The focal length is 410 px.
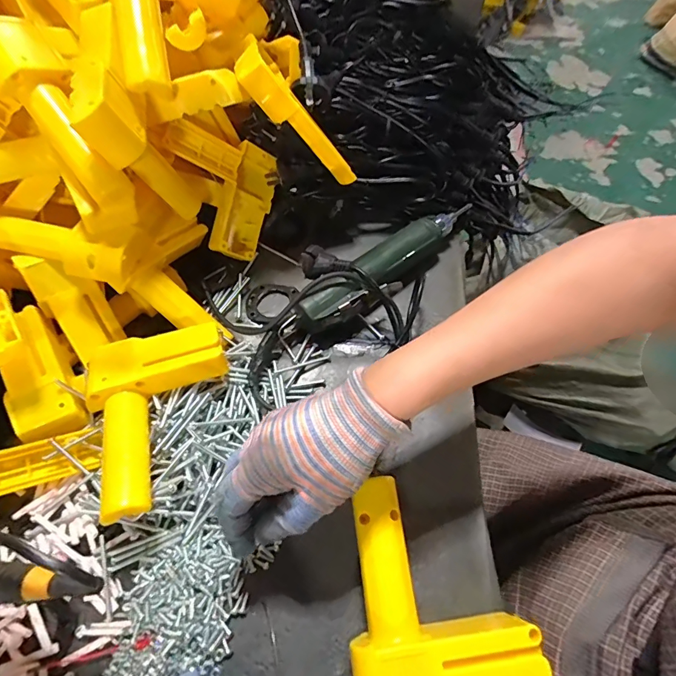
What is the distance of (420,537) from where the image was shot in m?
0.322

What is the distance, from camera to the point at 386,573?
10.63 inches

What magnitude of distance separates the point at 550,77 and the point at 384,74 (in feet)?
7.581

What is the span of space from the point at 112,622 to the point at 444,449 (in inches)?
11.06

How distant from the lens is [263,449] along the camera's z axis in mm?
243

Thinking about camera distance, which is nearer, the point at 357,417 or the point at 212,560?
the point at 357,417

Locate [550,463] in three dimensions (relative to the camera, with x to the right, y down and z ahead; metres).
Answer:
(0.253, 0.149, 0.491)

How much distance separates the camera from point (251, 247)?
0.456m

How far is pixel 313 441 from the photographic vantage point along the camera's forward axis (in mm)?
241

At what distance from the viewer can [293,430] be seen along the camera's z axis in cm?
24.6

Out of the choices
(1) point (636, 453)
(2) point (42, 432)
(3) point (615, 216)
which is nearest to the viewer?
(2) point (42, 432)

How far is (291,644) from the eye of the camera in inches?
11.28

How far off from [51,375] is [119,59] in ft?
0.833

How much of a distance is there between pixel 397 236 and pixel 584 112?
6.988 ft

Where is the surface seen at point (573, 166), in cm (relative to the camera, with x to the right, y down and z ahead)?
(99.3, -72.0, 173.8)

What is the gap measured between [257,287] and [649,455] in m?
1.149

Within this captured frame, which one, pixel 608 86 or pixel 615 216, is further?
pixel 608 86

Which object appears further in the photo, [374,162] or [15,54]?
[374,162]

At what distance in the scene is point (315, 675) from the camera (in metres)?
0.278

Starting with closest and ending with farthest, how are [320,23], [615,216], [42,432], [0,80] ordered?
1. [0,80]
2. [42,432]
3. [320,23]
4. [615,216]

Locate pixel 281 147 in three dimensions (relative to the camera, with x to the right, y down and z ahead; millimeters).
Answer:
(-59, -202, 437)

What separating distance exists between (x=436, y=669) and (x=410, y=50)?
0.579 metres

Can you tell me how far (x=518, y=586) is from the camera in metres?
0.408
